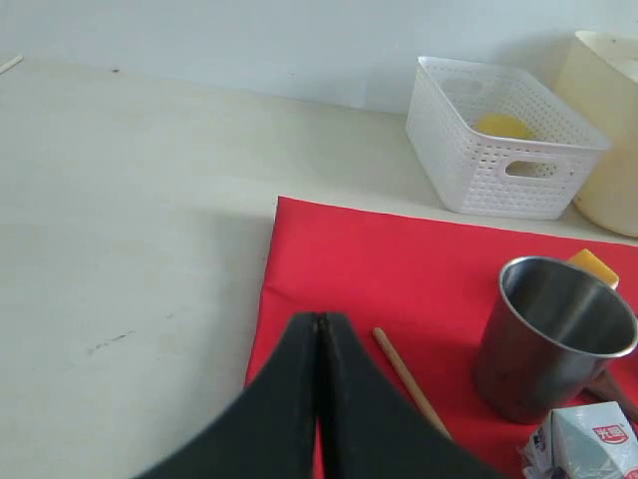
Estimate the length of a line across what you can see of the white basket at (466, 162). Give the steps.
Real span ≈ 21.4 cm
Opposite edges: (407, 128), (599, 157)
Span in the image = √((599 − 407)² + (157 − 128)²) = 194 px
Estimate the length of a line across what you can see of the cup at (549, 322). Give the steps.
Real span ≈ 9.9 cm
Opposite edges: (474, 382), (601, 281)
Span in the image = √((601 − 474)² + (382 − 281)²) = 162 px
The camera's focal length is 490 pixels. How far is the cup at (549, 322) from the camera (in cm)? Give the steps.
Distance from the camera = focal length × real span / span in the image = 490 × 9.9 / 162 = 29.9 cm
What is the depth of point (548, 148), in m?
0.443
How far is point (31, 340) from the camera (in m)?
0.306
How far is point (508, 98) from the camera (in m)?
0.625
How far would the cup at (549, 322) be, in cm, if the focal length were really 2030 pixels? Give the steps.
Distance from the camera = focal length × real span / span in the image = 2030 × 9.9 / 162 = 124.1 cm
